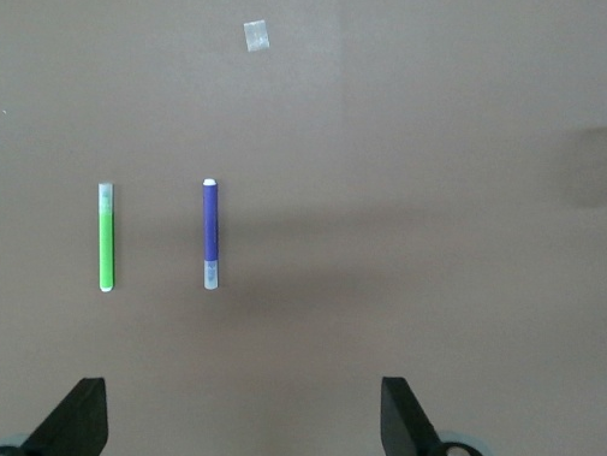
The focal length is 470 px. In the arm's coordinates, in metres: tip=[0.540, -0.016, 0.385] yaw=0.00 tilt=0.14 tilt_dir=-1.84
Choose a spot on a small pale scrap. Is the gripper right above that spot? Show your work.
Small pale scrap: at (256, 35)
Going straight down, the gripper lands at: (277, 192)
Gap right in the picture ≈ -0.021 m
Gap up in the picture ≈ 0.175 m
Picture right, in the arm's axes = (cos(yaw), sin(yaw)) = (cos(0.00), sin(0.00)) = (1.000, 0.000)
Picture up, in the arm's axes = (-sin(yaw), cos(yaw)) = (0.000, 1.000)
Move = gap right × picture right + gap up × picture up = -0.021 × (1.000, 0.000) + 0.175 × (0.000, 1.000) = (-0.021, 0.175) m
New position = tip + move = (0.540, -0.016) + (-0.021, 0.175) = (0.519, 0.159) m
Distance to move = √((-0.021)² + 0.175²) = 0.176 m
Lined up (within 0.02 m)? 0.176 ≥ 0.02, so no
